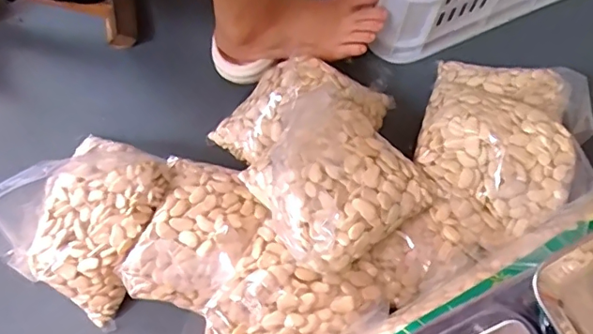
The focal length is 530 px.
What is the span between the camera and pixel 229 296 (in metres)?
0.544

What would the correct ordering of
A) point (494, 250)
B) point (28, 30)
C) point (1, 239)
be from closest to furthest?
point (1, 239)
point (494, 250)
point (28, 30)

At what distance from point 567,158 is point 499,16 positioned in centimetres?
25.4

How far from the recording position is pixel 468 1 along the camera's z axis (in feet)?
2.150

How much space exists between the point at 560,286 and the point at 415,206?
8.23 inches

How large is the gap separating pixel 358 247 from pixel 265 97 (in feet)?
0.687

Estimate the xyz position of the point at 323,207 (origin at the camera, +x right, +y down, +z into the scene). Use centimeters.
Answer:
(2.7, 4.1, 53.2)

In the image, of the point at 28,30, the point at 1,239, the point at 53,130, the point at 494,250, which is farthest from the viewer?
the point at 53,130

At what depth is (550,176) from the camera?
55.0 centimetres

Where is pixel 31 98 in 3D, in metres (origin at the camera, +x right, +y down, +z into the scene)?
(-0.376, -0.097, 0.752)

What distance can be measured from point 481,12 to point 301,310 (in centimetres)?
44.8

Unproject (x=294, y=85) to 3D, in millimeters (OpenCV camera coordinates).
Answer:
(-3, -93, 604)

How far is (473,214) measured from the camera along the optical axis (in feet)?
1.841

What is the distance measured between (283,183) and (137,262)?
17.5 centimetres

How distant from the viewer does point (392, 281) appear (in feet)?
1.854

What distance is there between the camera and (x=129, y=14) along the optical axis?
68.3 centimetres

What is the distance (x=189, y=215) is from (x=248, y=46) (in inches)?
8.39

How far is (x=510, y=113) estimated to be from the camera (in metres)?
0.571

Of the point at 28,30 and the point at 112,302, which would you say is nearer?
the point at 112,302

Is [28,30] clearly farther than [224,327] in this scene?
Yes

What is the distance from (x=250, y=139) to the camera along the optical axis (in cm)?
62.6

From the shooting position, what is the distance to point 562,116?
607 mm
